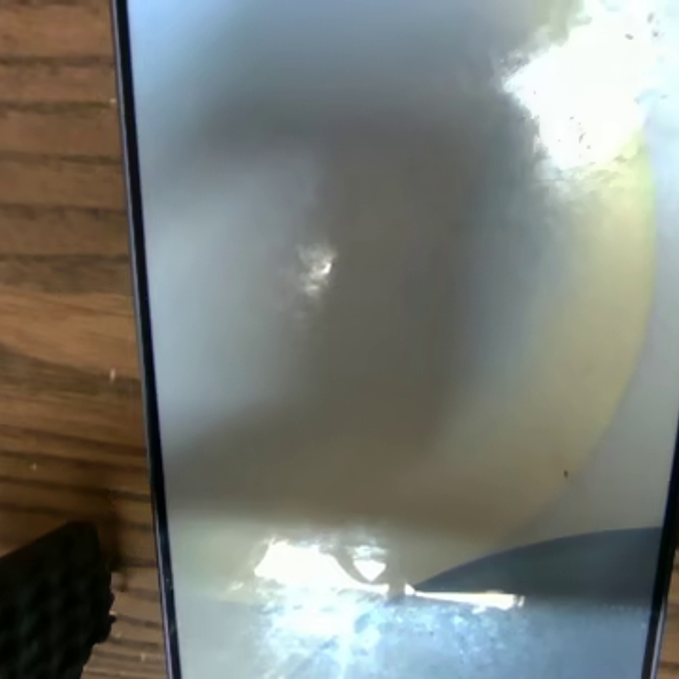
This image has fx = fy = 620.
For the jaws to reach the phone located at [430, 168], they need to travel 0.5 cm right, 5.6 cm up and 1.5 cm forward.
